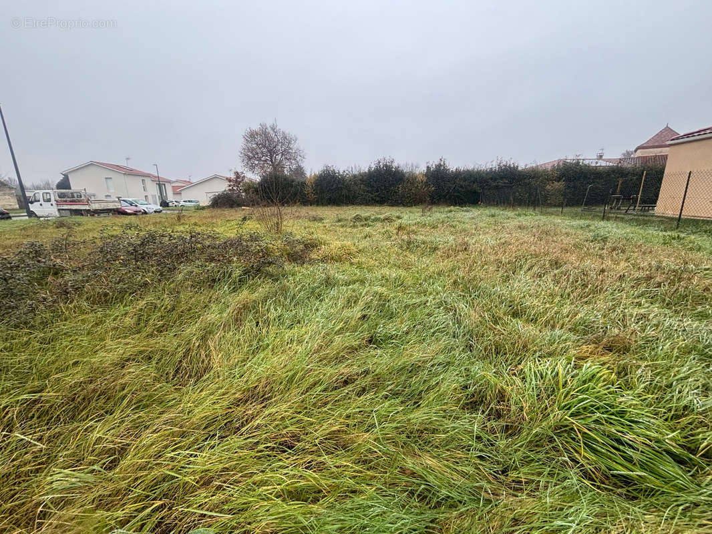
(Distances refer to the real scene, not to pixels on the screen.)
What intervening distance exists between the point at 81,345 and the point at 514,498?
8.37ft

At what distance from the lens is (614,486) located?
106 cm

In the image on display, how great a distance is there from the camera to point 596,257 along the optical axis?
382cm

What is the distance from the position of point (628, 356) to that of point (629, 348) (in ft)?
0.57

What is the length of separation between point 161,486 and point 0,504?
0.49m

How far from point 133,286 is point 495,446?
309 centimetres

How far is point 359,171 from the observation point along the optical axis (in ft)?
61.1

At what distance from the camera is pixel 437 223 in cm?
755

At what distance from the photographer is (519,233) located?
5711 millimetres

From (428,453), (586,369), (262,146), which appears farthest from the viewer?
(262,146)

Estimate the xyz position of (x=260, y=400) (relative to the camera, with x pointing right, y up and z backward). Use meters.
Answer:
(-0.52, -0.72, -1.39)

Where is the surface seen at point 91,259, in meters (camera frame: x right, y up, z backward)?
(-3.03, 0.09, -2.95)

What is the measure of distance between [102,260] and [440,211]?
11.6 meters

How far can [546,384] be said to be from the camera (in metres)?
1.43

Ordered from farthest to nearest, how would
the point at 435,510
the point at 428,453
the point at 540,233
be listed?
the point at 540,233 > the point at 428,453 > the point at 435,510

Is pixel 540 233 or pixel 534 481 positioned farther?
pixel 540 233

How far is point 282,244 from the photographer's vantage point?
4355mm

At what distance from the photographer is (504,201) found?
14.1m

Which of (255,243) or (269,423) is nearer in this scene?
(269,423)

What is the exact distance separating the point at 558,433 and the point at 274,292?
2.32 m

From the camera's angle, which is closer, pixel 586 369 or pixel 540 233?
pixel 586 369

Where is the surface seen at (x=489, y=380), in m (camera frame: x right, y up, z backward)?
(0.79, -0.67, -1.51)

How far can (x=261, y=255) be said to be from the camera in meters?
3.43
